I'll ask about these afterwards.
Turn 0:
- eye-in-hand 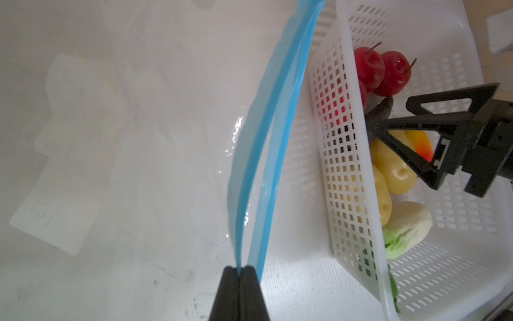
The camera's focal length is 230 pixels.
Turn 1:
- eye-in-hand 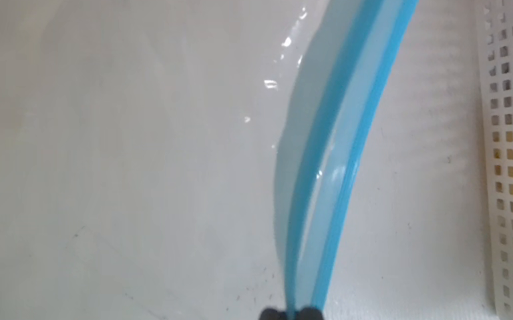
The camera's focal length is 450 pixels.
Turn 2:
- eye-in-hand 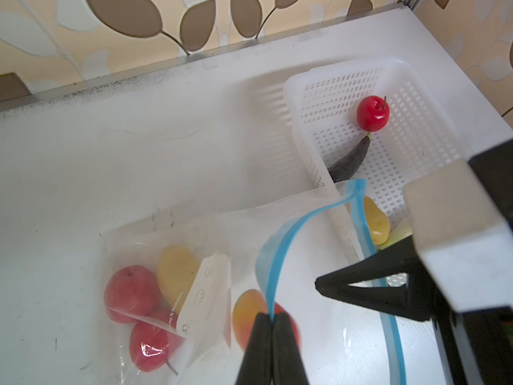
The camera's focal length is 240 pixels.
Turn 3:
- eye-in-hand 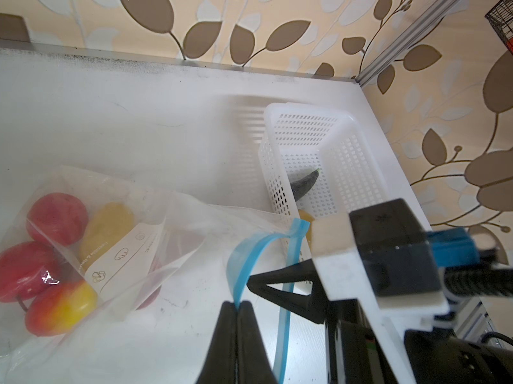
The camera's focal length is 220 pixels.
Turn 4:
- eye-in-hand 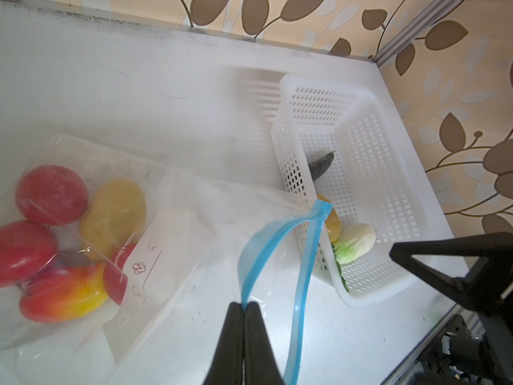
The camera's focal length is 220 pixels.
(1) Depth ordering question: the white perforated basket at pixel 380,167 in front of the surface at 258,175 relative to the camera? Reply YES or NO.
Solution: NO
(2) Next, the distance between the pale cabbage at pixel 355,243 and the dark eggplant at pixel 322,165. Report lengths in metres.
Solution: 0.148 m
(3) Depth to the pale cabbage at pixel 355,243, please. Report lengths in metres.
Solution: 0.388 m
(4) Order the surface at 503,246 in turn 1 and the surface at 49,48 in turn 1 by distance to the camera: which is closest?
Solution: the surface at 49,48 in turn 1
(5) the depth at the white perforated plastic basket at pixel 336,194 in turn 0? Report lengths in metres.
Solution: 0.294 m
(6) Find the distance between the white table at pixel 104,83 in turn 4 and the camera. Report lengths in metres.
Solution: 0.318 m
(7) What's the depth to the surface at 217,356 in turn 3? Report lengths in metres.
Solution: 0.065 m
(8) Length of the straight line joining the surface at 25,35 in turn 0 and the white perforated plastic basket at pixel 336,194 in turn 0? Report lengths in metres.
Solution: 0.371 m
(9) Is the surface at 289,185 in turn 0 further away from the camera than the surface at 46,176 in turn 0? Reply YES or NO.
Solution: YES
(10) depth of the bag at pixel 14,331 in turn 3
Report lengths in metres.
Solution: 0.219 m
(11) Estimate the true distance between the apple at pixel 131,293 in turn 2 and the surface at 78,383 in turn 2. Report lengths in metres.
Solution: 0.122 m
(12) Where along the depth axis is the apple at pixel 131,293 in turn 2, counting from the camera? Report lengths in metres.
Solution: 0.289 m
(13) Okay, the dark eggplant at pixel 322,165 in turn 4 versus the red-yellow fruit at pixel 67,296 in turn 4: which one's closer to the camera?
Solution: the red-yellow fruit
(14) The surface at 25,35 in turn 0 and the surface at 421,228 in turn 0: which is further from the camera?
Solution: the surface at 421,228 in turn 0
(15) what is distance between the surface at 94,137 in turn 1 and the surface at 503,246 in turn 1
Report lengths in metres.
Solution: 0.258 m
